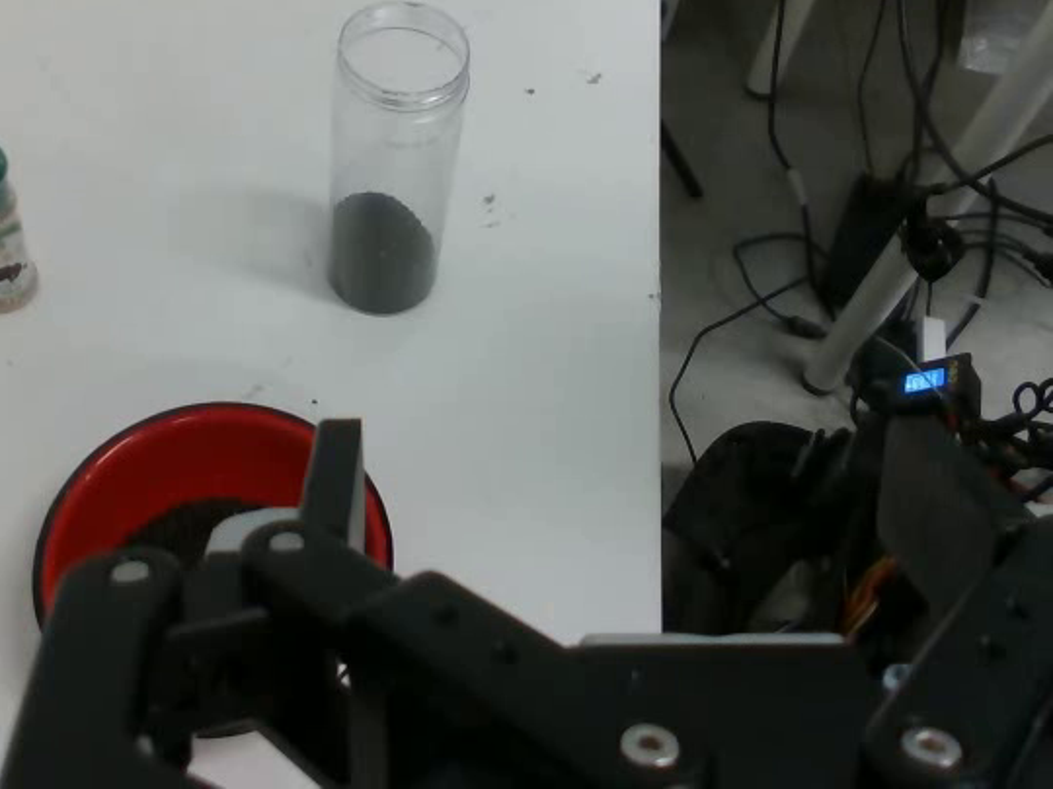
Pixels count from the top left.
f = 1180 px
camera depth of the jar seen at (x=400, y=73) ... 56.0 cm
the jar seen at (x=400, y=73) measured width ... 6.1 cm
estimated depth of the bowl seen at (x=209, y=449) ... 57.3 cm
